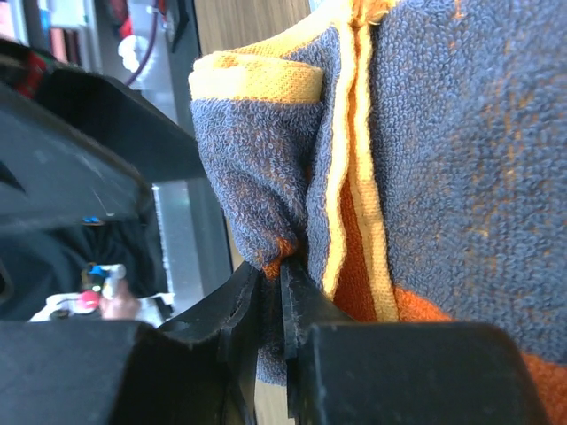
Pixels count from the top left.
The camera depth at point (173, 88) is 41.9 centimeters.
Between point (357, 122) and point (173, 88), the distance is 37.7 centimeters.
From the lens, point (446, 52) is about 7.6 centimeters away.
From where the picture was taken, point (63, 40) is about 114.6 centimeters away.
From point (275, 411) to point (69, 82) it is 23.7 centimeters.
